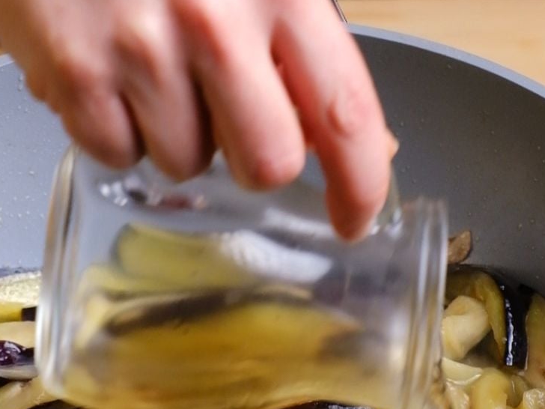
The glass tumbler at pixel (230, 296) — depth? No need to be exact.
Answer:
0.32 m
